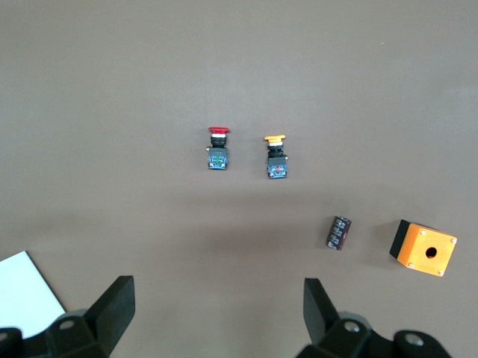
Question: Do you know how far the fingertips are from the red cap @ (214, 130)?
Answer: 15.6 inches

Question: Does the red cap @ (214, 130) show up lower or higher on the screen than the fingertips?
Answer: higher

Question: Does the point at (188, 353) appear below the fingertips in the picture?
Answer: yes

